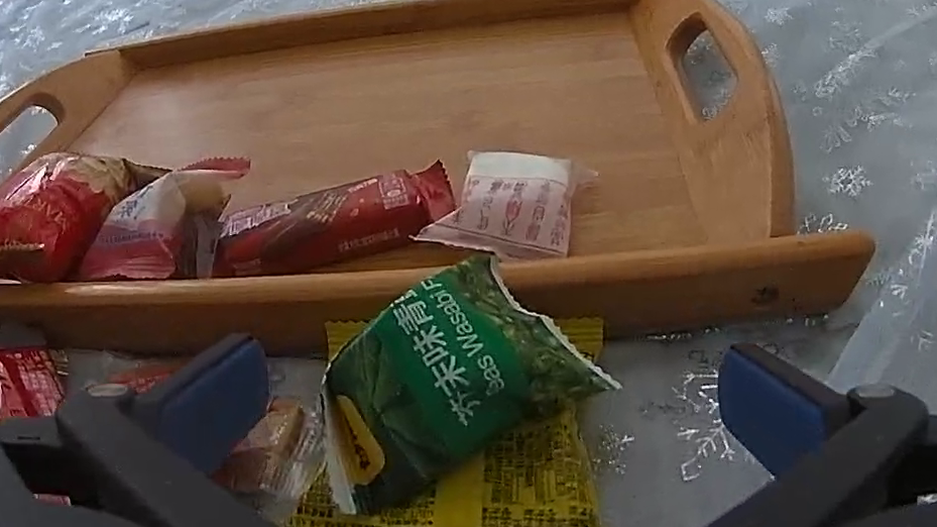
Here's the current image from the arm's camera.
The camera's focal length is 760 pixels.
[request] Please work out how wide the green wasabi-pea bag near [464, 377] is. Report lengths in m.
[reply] ~0.038 m
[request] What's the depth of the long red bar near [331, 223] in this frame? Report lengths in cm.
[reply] ~23.3 cm
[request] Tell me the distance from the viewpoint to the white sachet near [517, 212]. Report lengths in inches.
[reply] ~8.9 in
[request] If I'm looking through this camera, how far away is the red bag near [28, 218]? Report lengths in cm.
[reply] ~22.4 cm
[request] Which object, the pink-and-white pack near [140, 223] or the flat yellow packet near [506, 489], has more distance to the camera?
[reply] the pink-and-white pack
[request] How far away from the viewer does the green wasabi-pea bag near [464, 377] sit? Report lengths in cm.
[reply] ~15.1 cm
